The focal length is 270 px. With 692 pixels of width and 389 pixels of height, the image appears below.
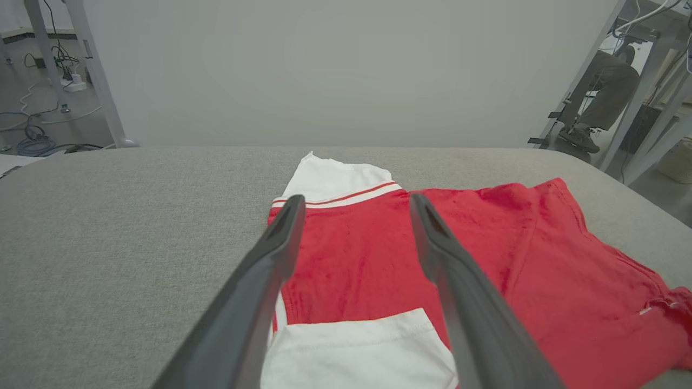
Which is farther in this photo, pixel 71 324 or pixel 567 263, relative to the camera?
pixel 567 263

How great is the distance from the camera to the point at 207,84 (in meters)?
0.568

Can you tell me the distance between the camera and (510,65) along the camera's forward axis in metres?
0.675

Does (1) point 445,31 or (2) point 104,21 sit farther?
(1) point 445,31

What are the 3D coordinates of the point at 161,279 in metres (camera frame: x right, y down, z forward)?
(-0.155, 0.080, 0.219)

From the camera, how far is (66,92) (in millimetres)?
1350

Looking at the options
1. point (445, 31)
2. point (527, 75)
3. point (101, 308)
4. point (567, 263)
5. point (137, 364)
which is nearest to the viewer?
point (137, 364)

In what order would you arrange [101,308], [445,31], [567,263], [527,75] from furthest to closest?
[527,75] → [445,31] → [567,263] → [101,308]

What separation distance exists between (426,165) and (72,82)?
1969mm

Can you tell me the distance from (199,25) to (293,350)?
0.582 metres

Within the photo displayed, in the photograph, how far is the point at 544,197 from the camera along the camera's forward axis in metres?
0.362

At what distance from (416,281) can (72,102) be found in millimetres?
1835

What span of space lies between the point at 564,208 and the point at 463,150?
0.214m

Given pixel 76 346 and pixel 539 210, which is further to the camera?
pixel 539 210

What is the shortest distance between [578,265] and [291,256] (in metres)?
0.365

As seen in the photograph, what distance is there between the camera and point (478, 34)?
611 millimetres

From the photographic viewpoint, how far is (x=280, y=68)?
0.575 metres

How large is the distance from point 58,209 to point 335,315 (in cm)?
31.2

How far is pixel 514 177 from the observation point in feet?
1.462

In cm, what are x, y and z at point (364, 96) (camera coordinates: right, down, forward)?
(5.0, -21.8, 65.3)

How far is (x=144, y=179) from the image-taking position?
322mm

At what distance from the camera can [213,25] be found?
0.503m

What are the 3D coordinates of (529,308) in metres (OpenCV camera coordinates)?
(0.176, 0.118, 0.245)
